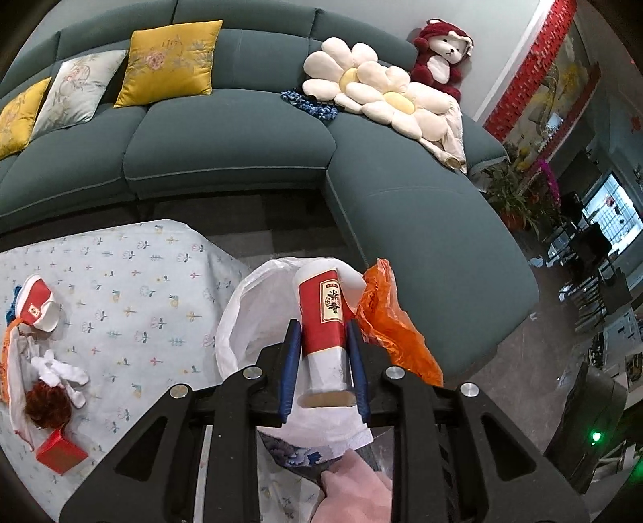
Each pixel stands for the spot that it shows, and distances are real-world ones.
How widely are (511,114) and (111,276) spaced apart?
2146 mm

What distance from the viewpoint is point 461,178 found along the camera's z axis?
36.18 inches

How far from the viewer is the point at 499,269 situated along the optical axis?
2.157 feet

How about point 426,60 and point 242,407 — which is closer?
point 242,407

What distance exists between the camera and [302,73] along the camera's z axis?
953mm

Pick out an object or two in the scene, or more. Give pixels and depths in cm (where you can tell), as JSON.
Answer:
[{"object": "red-and-white paper cup", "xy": [322, 322], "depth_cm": 11.7}, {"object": "bin", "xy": [241, 318], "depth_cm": 28.8}, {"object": "orange bag", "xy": [386, 318]}, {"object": "floral-cloth worktop", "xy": [132, 281], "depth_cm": 28.2}, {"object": "small red box", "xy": [60, 452]}]

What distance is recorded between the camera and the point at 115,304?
0.832 feet

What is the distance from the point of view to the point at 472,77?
41.80 inches

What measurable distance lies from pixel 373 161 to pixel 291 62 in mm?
726

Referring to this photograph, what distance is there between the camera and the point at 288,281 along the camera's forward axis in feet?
1.22

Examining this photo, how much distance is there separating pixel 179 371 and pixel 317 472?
0.956 feet

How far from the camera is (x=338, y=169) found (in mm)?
767

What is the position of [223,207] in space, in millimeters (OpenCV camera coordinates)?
(-427, -231, 987)

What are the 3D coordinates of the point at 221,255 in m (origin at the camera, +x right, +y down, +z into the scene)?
(-0.176, -0.010, 0.407)

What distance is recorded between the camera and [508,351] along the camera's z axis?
3.416 ft

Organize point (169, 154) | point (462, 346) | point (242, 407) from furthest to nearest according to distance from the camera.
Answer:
1. point (169, 154)
2. point (462, 346)
3. point (242, 407)

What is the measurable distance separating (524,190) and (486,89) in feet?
4.85

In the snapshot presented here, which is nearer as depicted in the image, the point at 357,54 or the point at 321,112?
the point at 321,112
